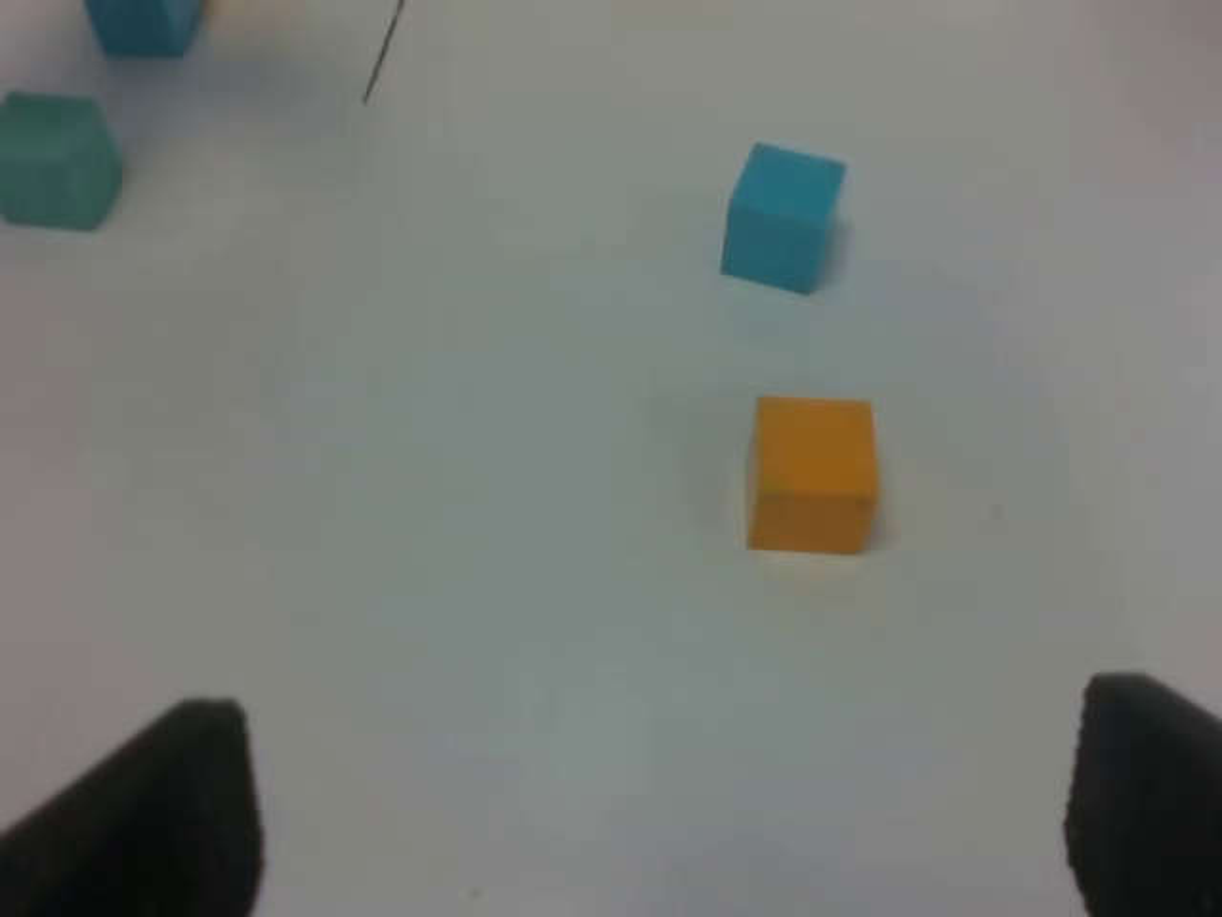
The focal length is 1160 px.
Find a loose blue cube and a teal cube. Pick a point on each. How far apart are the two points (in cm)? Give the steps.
Loose blue cube: at (785, 216), depth: about 46.8 cm
Teal cube: at (56, 163), depth: about 48.2 cm
Offset across the image: about 29.9 cm
Depth offset = 48.2 - 46.8 = 1.4 cm
Total distance = sqrt(offset across the image^2 + depth offset^2) = sqrt(29.9^2 + 1.4^2) = 29.9 cm
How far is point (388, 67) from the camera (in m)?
0.593
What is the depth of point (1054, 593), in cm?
41.1
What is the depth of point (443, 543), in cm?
41.9
